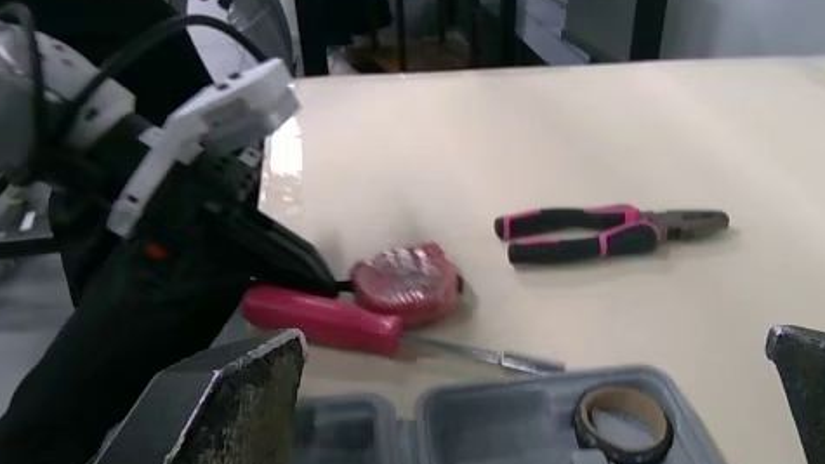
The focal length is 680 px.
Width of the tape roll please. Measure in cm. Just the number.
4.2
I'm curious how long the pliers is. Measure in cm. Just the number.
14.5
